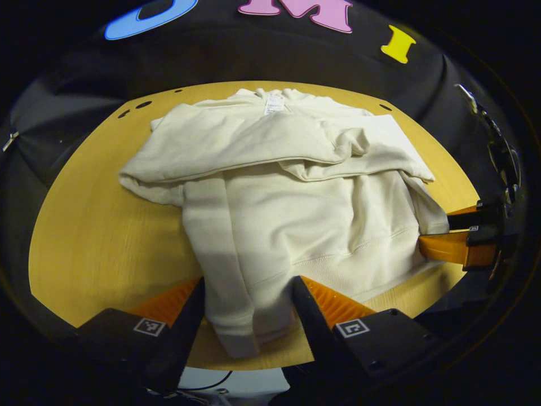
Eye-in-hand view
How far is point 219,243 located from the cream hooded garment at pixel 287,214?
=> I get 6.7 cm.
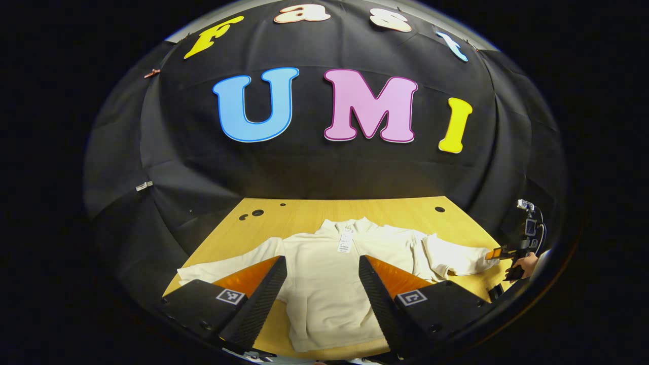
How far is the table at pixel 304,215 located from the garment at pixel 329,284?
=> I get 37.1 cm.
